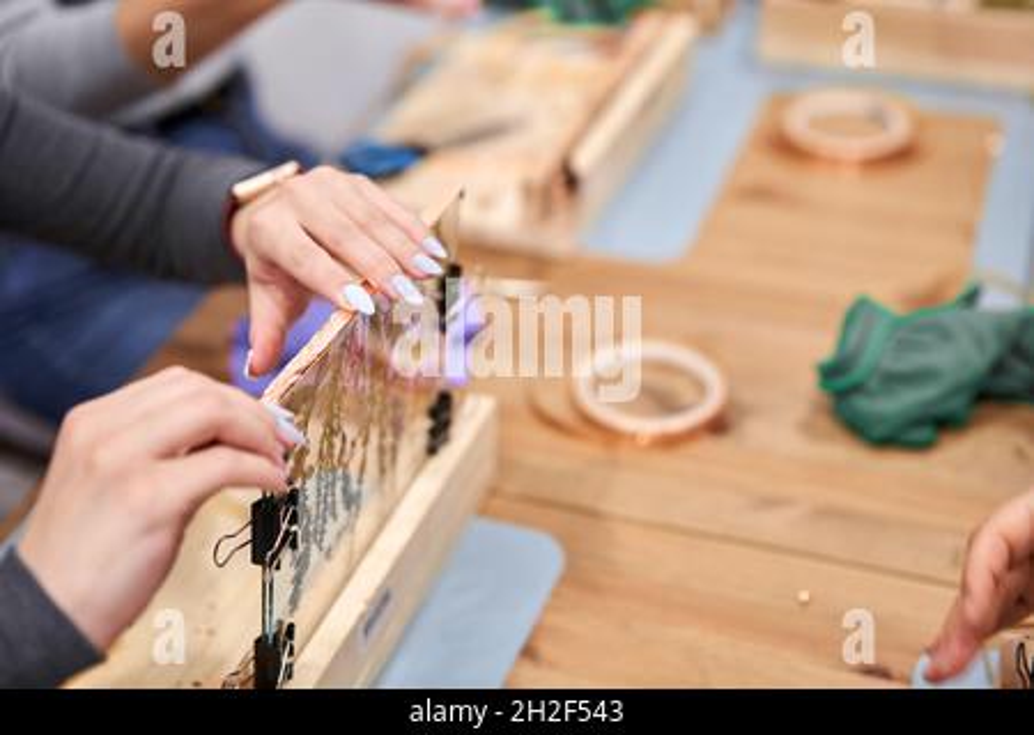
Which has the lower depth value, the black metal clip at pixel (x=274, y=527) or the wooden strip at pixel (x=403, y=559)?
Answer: the black metal clip
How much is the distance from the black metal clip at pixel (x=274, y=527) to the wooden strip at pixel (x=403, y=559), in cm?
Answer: 13.2 cm
